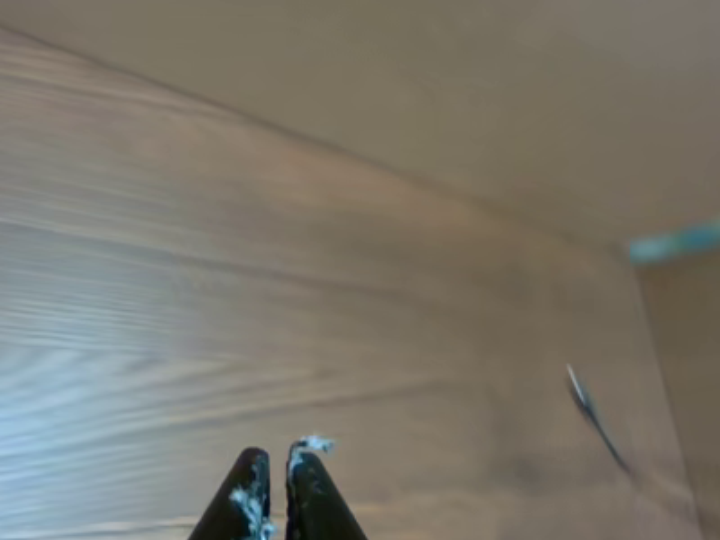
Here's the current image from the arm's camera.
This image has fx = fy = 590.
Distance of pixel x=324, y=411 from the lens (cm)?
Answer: 55.0
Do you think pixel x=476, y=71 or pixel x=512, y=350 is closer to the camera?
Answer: pixel x=476, y=71
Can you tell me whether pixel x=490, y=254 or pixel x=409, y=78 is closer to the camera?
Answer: pixel x=409, y=78
